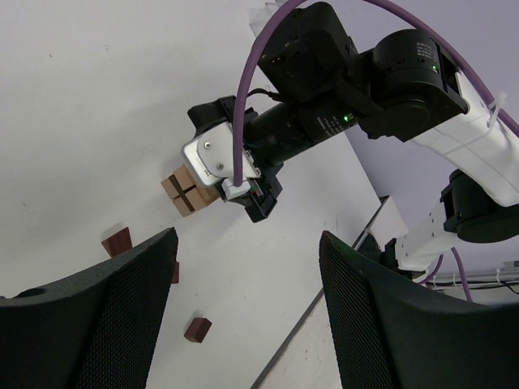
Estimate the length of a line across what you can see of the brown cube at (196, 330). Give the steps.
Physical span ~ 3.4 cm
Edges: (191, 341), (204, 317)
Span in pixels = sqrt((204 - 191)**2 + (341 - 317)**2) = 27 px
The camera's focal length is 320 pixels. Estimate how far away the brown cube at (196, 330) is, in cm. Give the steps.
Distance from the camera = focal length * physical span / span in pixels = 320 * 3.4 / 27 = 40.3 cm
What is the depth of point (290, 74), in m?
0.259
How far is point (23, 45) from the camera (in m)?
0.398
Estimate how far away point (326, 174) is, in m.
0.760
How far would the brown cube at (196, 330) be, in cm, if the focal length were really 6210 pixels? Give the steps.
Distance from the camera = focal length * physical span / span in pixels = 6210 * 3.4 / 27 = 782.0 cm
